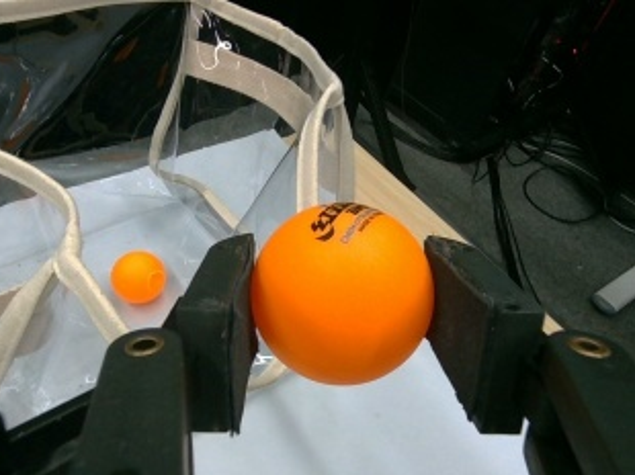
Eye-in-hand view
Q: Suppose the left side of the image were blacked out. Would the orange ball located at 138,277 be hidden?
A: Yes.
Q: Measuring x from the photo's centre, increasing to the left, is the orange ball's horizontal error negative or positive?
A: Positive.
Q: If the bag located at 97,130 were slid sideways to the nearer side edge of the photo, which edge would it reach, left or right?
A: Left.
